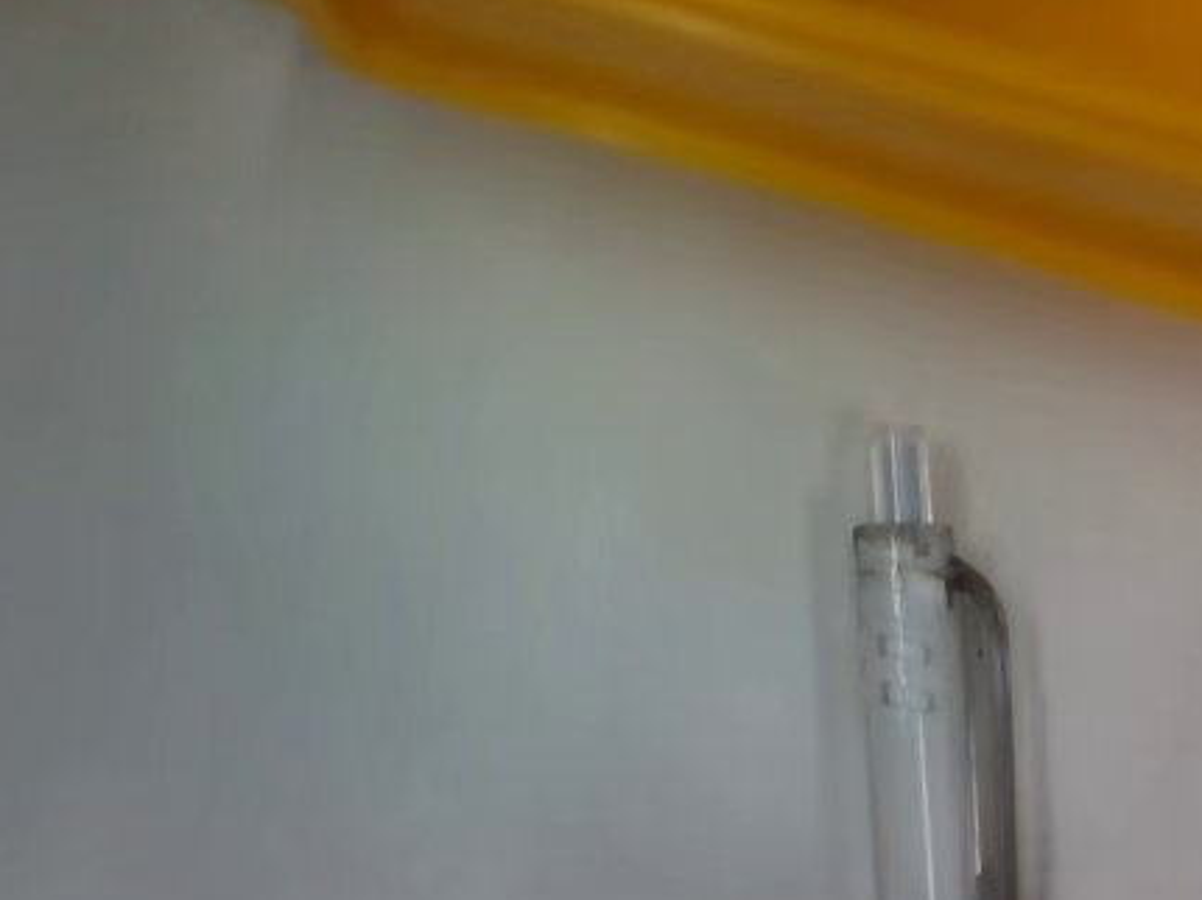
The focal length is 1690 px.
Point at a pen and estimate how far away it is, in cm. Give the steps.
Location: (932, 616)
Endpoints: (868, 743), (1010, 734)
Apparent span = √((1010 - 868)² + (743 - 734)²) = 142 px
Physical span ≈ 1.6 cm
Distance = focal length × physical span / apparent span = 1690 × 1.6 / 142 = 19.0 cm
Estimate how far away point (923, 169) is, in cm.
15.8
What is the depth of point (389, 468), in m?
0.20
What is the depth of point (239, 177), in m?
0.20
